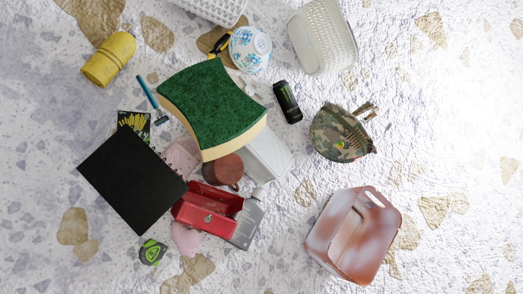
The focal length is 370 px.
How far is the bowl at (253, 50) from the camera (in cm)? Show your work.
Opposite edges: (250, 25), (250, 74)
Real span across the view ≈ 14.2 cm
Apparent span = 74 − 25 = 49 px
Depth = focal length × real span / apparent span = 370 × 14.2 / 49 = 107.2 cm
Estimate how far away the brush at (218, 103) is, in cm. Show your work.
Opposite edges: (184, 68), (242, 146)
Real span across the view ≈ 25.2 cm
Apparent span = √((242 − 184)² + (146 − 68)²) = 97 px
Depth = focal length × real span / apparent span = 370 × 25.2 / 97 = 96.1 cm
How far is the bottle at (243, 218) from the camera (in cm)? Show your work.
Opposite edges: (261, 188), (233, 245)
Real span across the view ≈ 18.1 cm
Apparent span = √((261 − 233)² + (245 − 188)²) = 64 px
Depth = focal length × real span / apparent span = 370 × 18.1 / 64 = 104.6 cm
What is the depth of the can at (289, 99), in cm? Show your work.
Opposite edges: (278, 81), (296, 122)
Real span across the view ≈ 13.8 cm
Apparent span = √((296 − 278)² + (122 − 81)²) = 45 px
Depth = focal length × real span / apparent span = 370 × 13.8 / 45 = 113.5 cm
